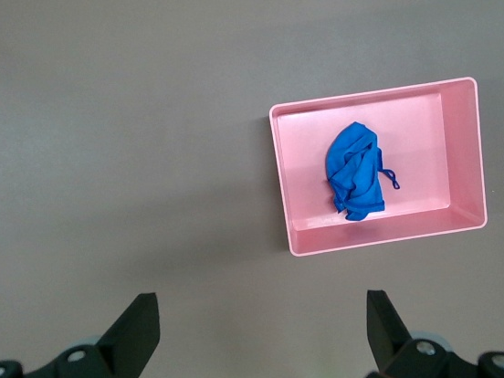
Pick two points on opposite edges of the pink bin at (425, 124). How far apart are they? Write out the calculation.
Real span ≈ 33.1 cm
Edge pixels: (280, 181), (480, 152)
Span in pixels = sqrt((480 - 280)^2 + (181 - 152)^2) = 202 px
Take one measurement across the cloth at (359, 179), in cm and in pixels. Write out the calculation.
Real span ≈ 14.9 cm
Edge pixels: (338, 135), (375, 211)
Span in pixels = sqrt((375 - 338)^2 + (211 - 135)^2) = 85 px
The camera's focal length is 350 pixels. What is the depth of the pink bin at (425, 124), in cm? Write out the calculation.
Distance = focal length * real span / span in pixels = 350 * 33.1 / 202 = 57.4 cm
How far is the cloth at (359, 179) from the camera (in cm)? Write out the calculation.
Distance = focal length * real span / span in pixels = 350 * 14.9 / 85 = 61.4 cm
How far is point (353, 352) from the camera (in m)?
0.691
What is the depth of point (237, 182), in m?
0.638
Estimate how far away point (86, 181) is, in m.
0.631
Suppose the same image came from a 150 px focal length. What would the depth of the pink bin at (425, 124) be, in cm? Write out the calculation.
Distance = focal length * real span / span in pixels = 150 * 33.1 / 202 = 24.6 cm
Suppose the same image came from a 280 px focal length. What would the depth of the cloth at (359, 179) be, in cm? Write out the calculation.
Distance = focal length * real span / span in pixels = 280 * 14.9 / 85 = 49.1 cm
